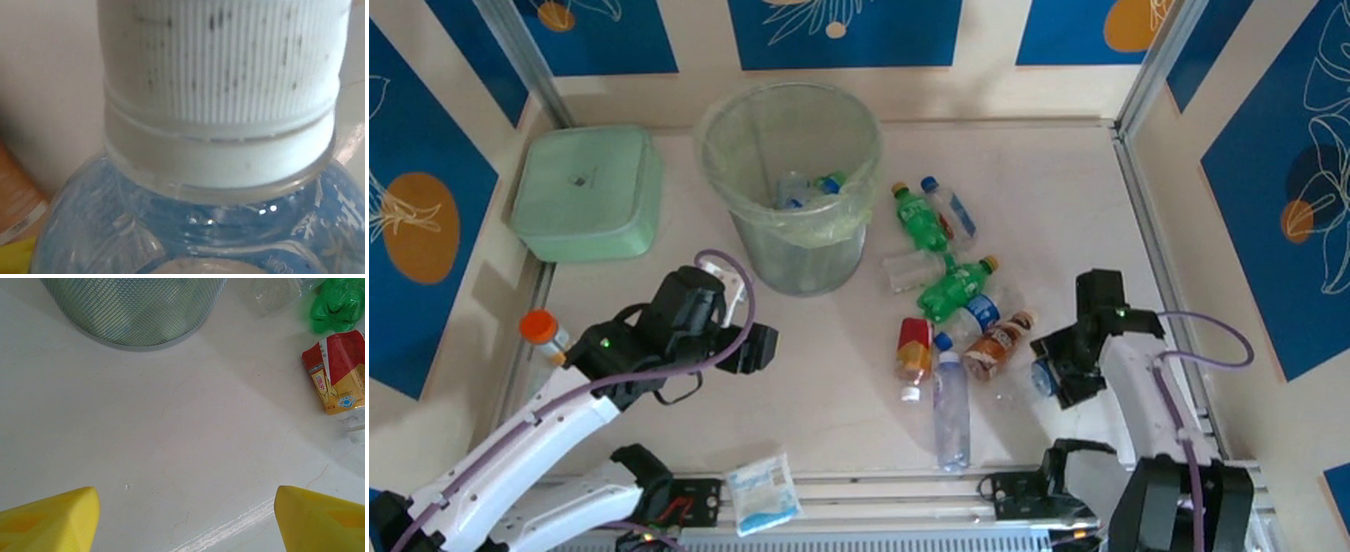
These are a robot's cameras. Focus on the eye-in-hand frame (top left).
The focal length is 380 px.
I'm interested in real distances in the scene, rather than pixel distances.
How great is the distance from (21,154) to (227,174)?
0.114 metres

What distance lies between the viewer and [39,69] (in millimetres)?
132

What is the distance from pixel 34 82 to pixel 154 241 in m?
0.092

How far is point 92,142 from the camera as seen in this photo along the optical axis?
14.3 cm

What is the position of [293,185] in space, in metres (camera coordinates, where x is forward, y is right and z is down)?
(0.069, 0.020, 0.009)

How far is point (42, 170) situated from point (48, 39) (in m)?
0.056

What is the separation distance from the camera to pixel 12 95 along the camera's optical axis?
0.461 ft

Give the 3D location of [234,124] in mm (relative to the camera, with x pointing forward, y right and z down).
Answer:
(64, 9, -2)

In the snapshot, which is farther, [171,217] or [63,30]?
[63,30]

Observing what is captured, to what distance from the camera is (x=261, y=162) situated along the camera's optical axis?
0.067m

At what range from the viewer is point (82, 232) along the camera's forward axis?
2.80 inches

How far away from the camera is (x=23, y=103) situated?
141mm

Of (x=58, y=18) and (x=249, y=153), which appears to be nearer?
(x=249, y=153)

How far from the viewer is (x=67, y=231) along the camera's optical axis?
7.3cm

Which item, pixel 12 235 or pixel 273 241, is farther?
pixel 12 235

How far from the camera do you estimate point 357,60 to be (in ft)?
0.340

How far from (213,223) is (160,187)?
0.037 feet

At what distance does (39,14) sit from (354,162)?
111 mm

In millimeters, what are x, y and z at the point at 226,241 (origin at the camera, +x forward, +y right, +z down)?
(64, 7, 17)

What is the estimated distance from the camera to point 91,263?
67 millimetres
